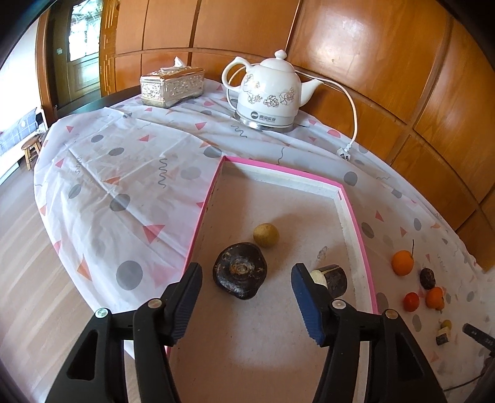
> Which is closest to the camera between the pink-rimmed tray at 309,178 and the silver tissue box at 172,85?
pink-rimmed tray
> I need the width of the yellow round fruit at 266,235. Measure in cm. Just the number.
2.7
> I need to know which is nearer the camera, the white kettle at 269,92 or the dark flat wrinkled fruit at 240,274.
dark flat wrinkled fruit
